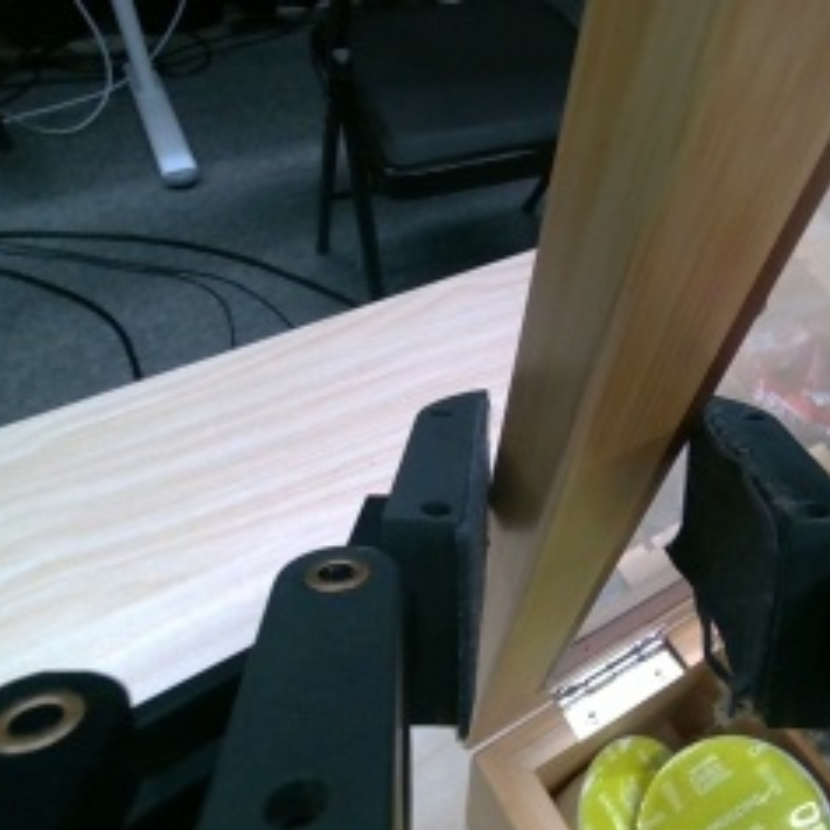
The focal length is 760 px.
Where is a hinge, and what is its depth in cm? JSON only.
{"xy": [621, 684], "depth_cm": 21.7}
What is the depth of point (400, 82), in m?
1.00
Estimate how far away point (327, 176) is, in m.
1.14
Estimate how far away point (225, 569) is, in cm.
31.0
